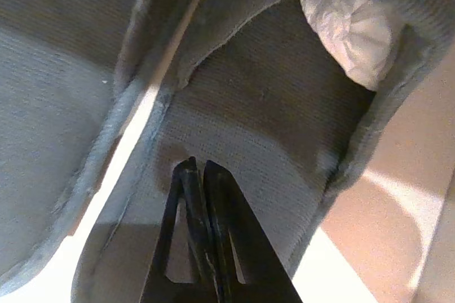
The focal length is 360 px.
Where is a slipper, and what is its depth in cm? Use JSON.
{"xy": [270, 114], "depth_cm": 13.7}
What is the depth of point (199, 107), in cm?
13.4
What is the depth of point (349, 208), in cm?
16.5
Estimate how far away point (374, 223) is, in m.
0.17
